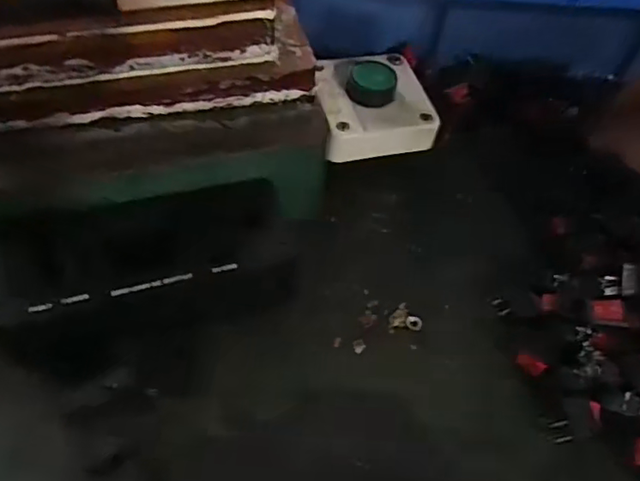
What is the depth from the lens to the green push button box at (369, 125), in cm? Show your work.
Edge pixels: (321, 109), (435, 109)
Physical size across the view ≈ 6.7 cm
Apparent size = 435 − 321 = 114 px
Focal length ≈ 570 px
Depth = focal length × physical size ÷ apparent size = 570 × 6.7 ÷ 114 = 33.5 cm
